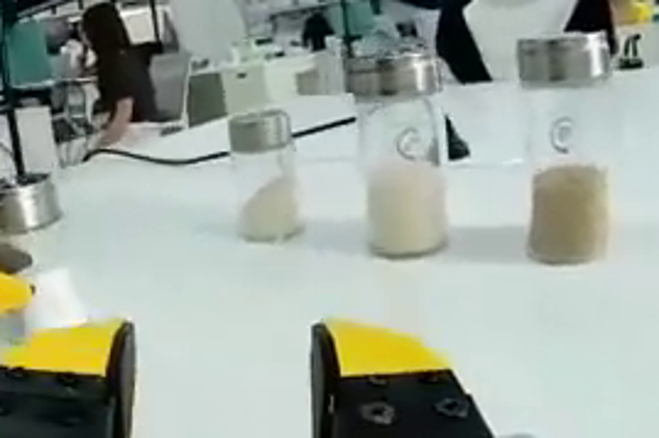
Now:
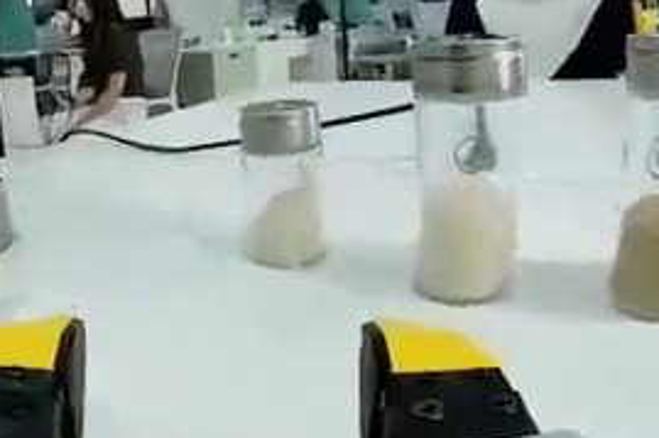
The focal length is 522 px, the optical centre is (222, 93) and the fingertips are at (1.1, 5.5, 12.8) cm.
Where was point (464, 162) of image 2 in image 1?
[405, 150]
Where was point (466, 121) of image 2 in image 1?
[401, 116]
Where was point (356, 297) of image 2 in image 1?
[324, 259]
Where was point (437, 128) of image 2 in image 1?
[375, 125]
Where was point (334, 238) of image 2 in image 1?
[307, 217]
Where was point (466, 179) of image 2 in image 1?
[405, 164]
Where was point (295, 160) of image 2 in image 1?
[273, 156]
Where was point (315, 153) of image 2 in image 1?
[288, 151]
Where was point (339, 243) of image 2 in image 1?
[311, 220]
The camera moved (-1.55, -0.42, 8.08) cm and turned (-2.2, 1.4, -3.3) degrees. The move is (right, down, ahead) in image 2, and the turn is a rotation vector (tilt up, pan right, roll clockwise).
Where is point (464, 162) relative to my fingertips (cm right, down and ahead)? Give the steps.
In image 1: (405, 150)
Lens distortion: too large to triangulate
Estimated depth ≈ 20.7 cm
Right of the camera ≈ 10.5 cm
Down from the camera ≈ 3.0 cm
From the fingertips = (right, down, depth) - fingertips = (10.5, 3.0, 20.7) - (1.1, 5.5, 12.8) = (9.4, -2.5, 7.9) cm
Between the fingers? no
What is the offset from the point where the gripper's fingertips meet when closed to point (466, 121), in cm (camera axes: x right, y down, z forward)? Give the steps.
In image 1: (401, 116)
Lens distortion: too large to triangulate
Estimated depth ≈ 20.4 cm
Right of the camera ≈ 10.4 cm
Down from the camera ≈ 1.2 cm
From the fingertips = (right, down, depth) - fingertips = (10.4, 1.2, 20.4) - (1.1, 5.5, 12.8) = (9.3, -4.3, 7.6) cm
Between the fingers? no
